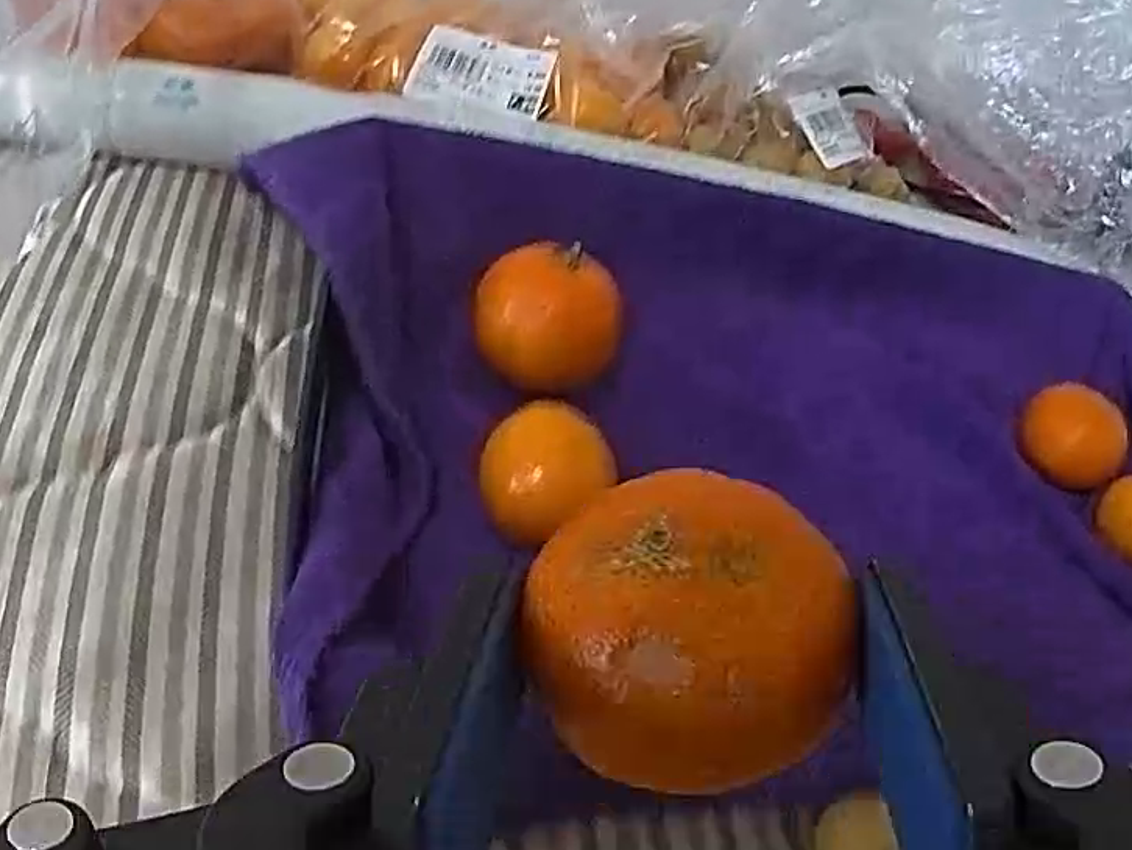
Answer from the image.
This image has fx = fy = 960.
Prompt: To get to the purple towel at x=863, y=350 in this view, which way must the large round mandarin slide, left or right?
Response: right

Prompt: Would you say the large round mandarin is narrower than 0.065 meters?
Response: Yep.

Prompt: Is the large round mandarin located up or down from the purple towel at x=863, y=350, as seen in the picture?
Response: down

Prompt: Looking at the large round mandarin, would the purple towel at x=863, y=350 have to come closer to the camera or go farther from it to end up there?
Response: closer

